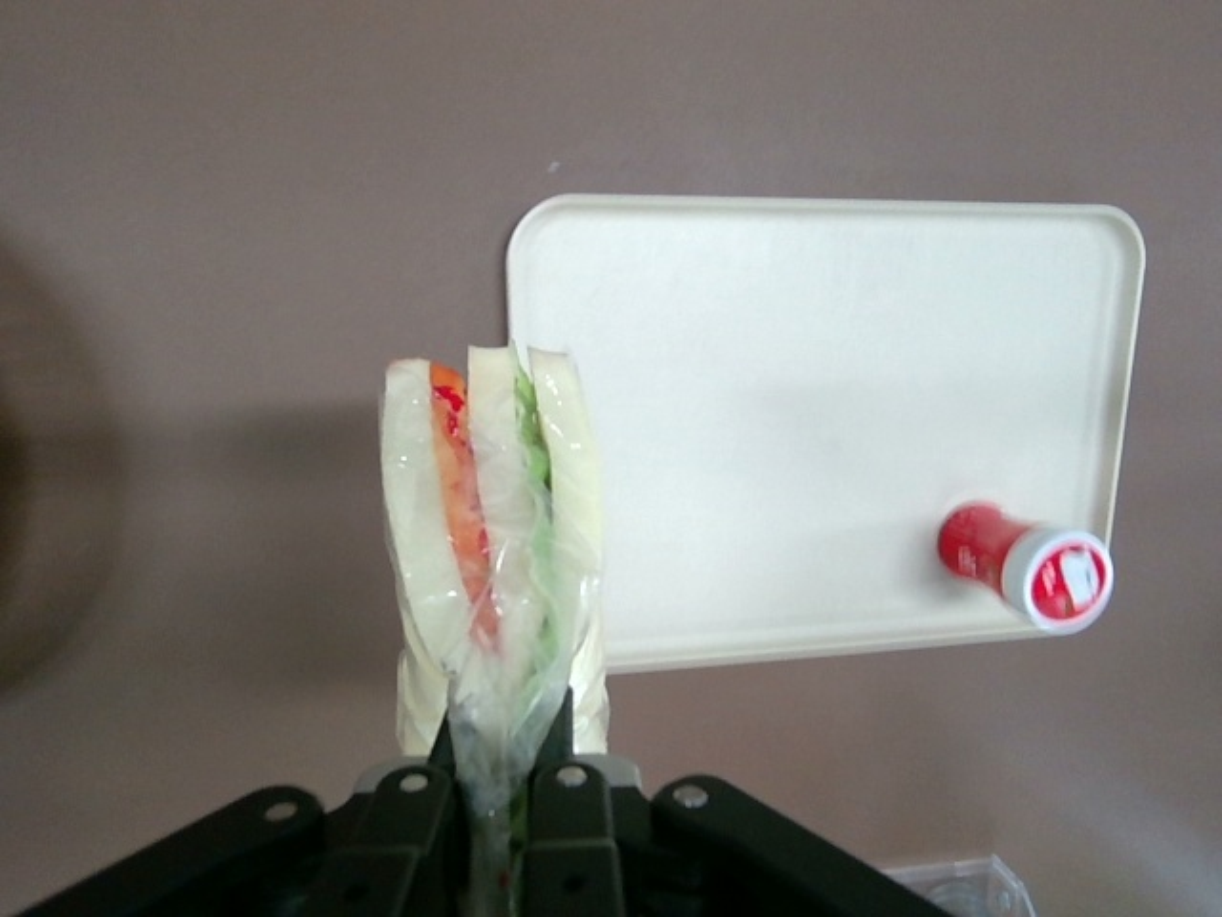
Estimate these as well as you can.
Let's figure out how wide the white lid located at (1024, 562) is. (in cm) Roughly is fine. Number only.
6
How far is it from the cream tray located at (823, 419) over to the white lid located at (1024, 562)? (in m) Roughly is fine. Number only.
0.13
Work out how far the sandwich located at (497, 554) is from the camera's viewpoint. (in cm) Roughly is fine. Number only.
14
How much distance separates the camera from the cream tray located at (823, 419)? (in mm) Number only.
442
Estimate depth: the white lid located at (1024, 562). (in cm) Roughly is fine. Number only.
40
